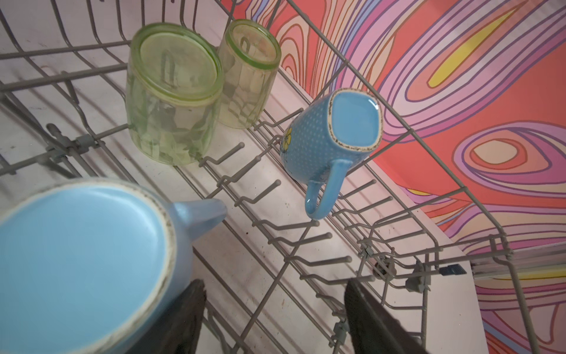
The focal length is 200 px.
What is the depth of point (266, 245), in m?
0.251
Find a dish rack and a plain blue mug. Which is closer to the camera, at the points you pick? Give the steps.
Dish rack: at (417, 264), depth ≈ 26.6 cm
Plain blue mug: at (335, 134), depth ≈ 15.5 cm
Depths: 15.5 < 26.6
Closer: plain blue mug
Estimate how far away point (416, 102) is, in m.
0.443
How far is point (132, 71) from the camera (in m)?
0.132
